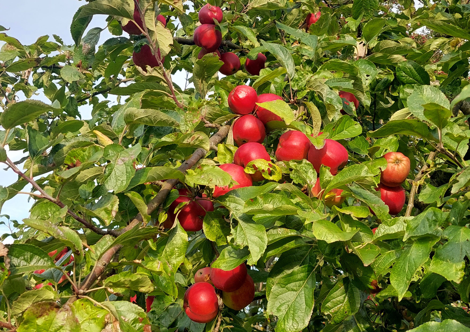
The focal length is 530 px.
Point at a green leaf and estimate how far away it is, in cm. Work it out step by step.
Pixel: (410, 263)
Opposite edges: (394, 288), (427, 237)
Apparent size = sqrt((427 - 394)**2 + (288 - 237)**2) = 61 px
Actual size ~ 10.5 cm
Distance from the camera = focal length * actual size / apparent size = 530 * 10.5 / 61 = 91.2 cm
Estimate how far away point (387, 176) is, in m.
1.258
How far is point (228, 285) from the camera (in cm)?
118.9
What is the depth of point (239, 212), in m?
1.077
